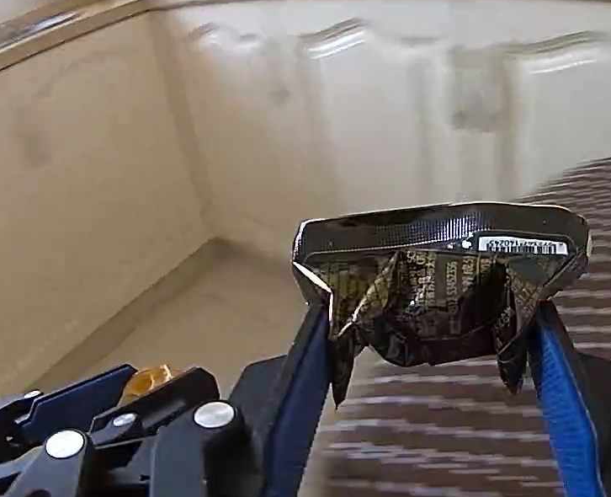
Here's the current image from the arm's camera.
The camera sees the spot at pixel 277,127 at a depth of 110.1 centimeters.
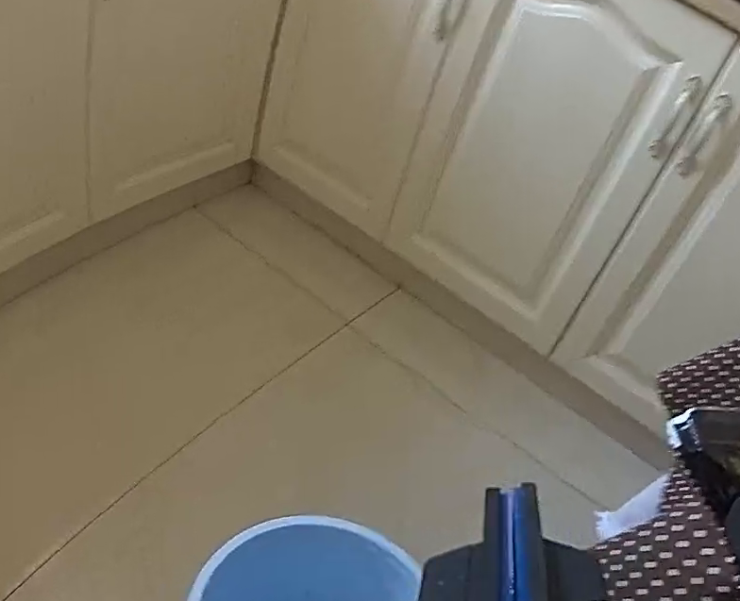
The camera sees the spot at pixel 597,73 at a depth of 76.0 centimeters.
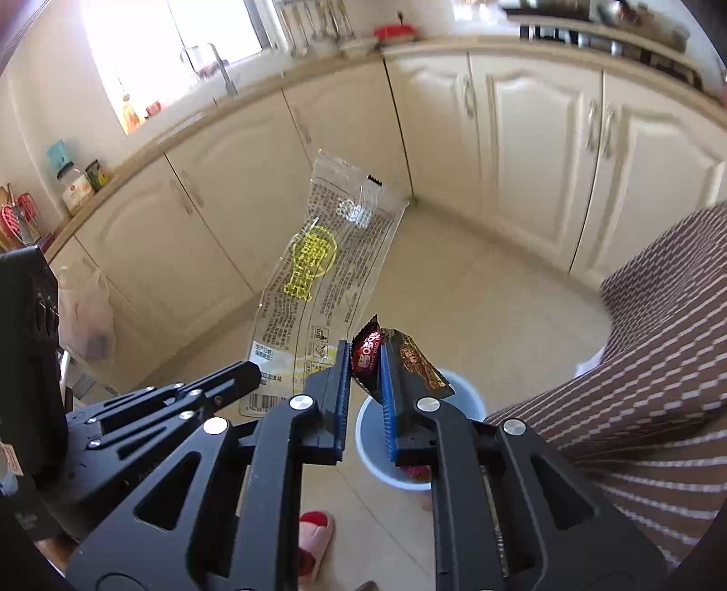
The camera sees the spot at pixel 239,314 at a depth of 108.9 centimeters.
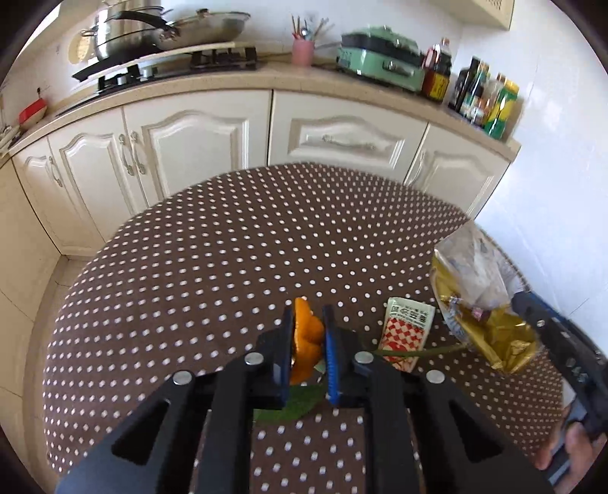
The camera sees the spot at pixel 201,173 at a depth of 57.6 centimeters.
